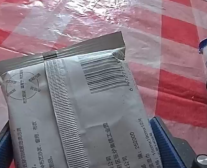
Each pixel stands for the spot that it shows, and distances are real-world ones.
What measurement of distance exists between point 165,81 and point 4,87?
5.73 inches

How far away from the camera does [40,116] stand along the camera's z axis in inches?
3.99

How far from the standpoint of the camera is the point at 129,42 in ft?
0.710

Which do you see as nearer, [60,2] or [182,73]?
[182,73]

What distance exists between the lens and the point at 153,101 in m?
0.173

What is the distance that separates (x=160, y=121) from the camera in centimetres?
11.0

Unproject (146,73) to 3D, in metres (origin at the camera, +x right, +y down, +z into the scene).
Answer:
(0.044, -0.010, 0.192)

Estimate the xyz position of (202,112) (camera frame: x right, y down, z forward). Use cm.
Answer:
(9.6, 2.9, 17.2)

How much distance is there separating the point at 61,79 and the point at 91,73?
0.018m

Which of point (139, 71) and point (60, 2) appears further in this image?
point (60, 2)

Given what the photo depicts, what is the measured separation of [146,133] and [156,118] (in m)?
0.014

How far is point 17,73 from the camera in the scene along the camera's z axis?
0.115 m

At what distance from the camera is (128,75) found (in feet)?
0.398

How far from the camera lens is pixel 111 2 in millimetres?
265

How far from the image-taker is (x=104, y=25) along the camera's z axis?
0.755ft

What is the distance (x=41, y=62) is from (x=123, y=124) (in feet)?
0.214

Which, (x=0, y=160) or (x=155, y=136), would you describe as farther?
(x=155, y=136)
